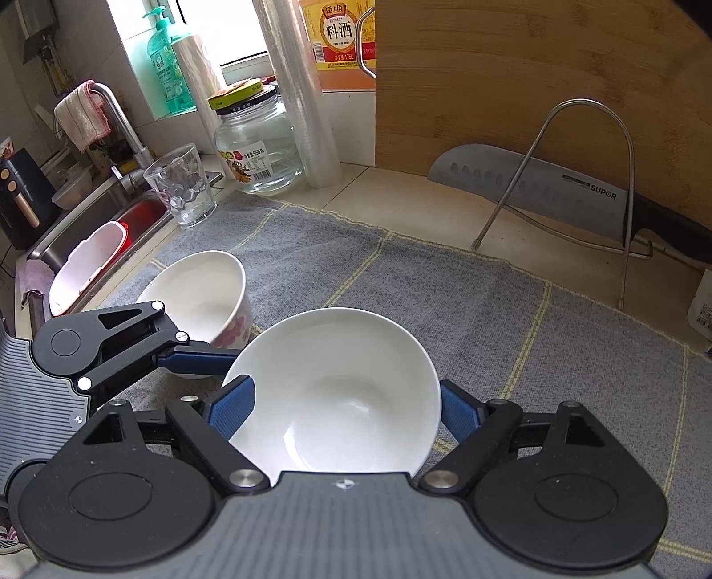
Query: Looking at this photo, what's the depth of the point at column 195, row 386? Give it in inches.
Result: Estimated at 9.5in.
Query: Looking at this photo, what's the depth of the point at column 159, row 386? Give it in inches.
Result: Estimated at 9.8in.
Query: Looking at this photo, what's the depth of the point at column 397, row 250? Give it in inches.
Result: Estimated at 11.4in.
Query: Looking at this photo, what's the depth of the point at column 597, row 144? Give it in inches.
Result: Estimated at 6.6in.
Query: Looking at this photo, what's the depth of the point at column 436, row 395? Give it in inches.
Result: Estimated at 4.9in.
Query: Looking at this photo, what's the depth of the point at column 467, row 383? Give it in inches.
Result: Estimated at 8.0in.
